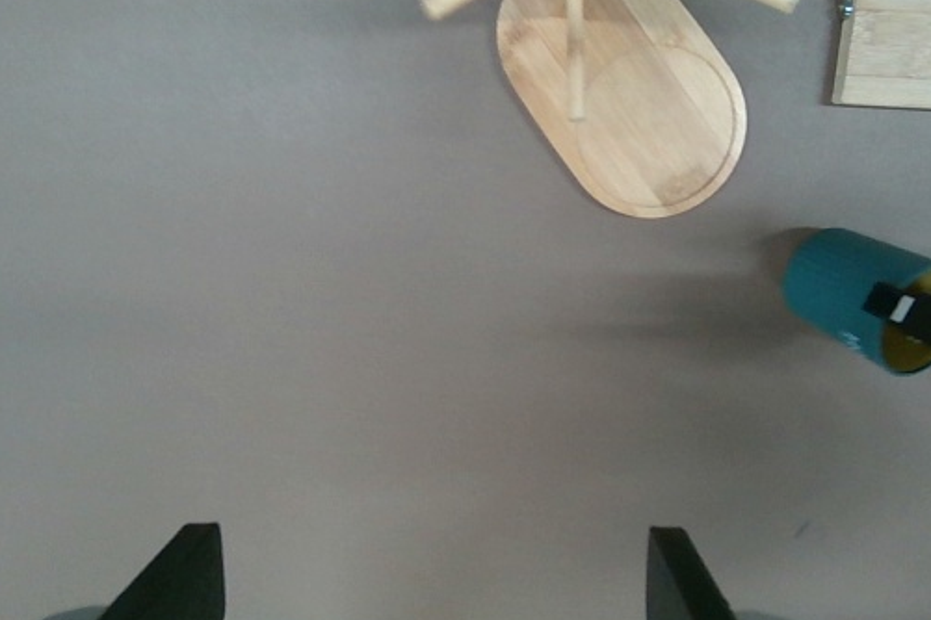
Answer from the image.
How far is it from the fingertips to the dark teal cup @ <850, 283>? Tell me briefly.
Answer:
The fingertips are 421 mm from the dark teal cup @ <850, 283>.
the move, not forward, that aims the claw at the wooden rack @ <642, 95>? Tell me briefly.
Answer:
Approximately 131 mm to the right and 179 mm up.
How far must the jaws travel forward to reach the level of the wooden rack @ <642, 95>? Tell me briefly.
Answer:
Around 391 mm to go.
